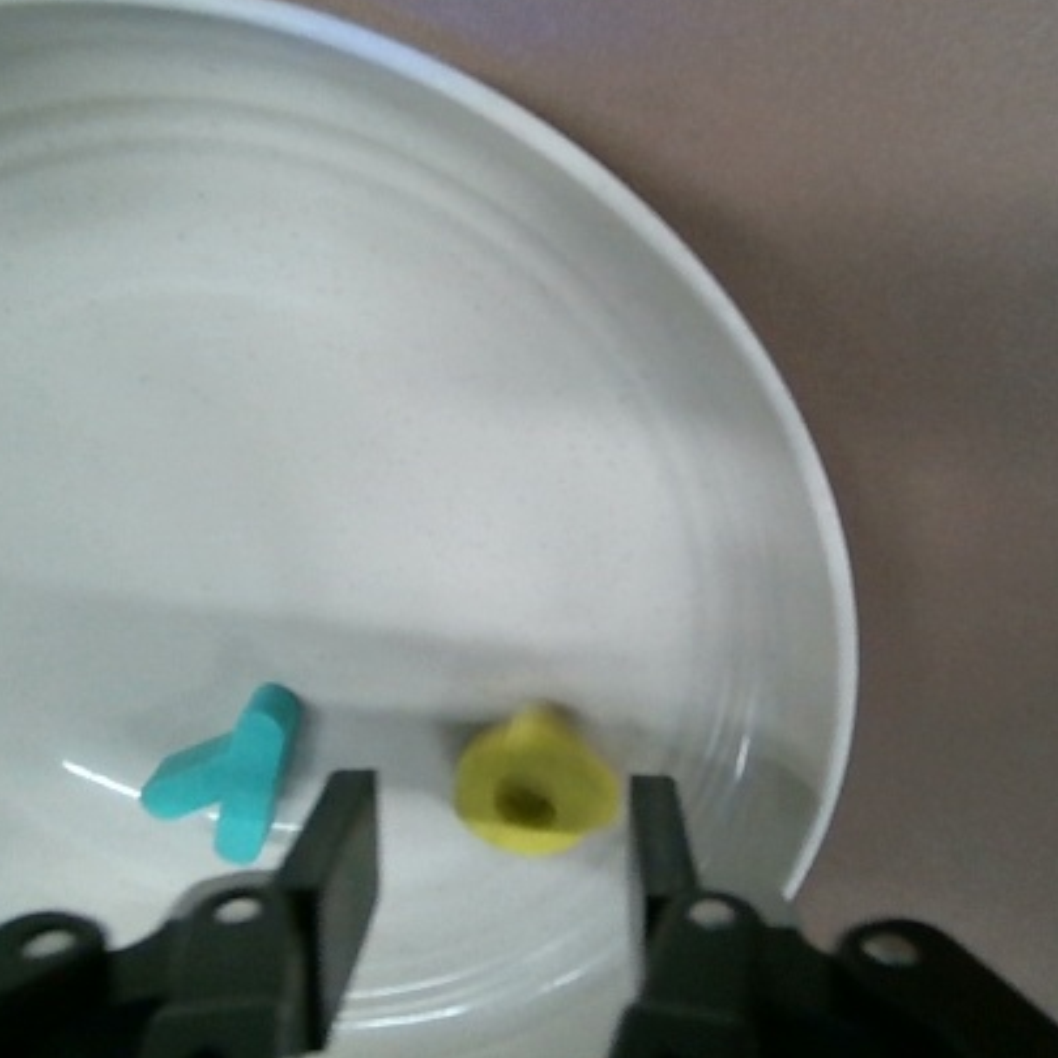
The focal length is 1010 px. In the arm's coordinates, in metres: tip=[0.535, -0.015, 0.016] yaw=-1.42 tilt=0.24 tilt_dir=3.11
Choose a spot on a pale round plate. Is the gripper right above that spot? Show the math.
Pale round plate: at (192, 351)
Going straight down, the gripper lands at: (512, 794)
Gap right in the image ≈ -0.046 m
Gap up in the image ≈ 0.077 m
Image right, in the arm's axes = (cos(yaw), sin(yaw)) = (cos(-1.42), sin(-1.42)) = (0.150, -0.989)
Image up, in the arm's axes = (-sin(yaw), cos(yaw)) = (0.989, 0.150)
Move = gap right · image right + gap up · image up = -0.046 · (0.150, -0.989) + 0.077 · (0.989, 0.150) = (0.069, 0.057) m
Goal = tip + move = (0.535, -0.015) + (0.069, 0.057) = (0.604, 0.042) m
Distance to move = √(0.069² + 0.057²) = 0.089 m
Lined up (within 0.02 m)? 0.089 ≥ 0.02, so no
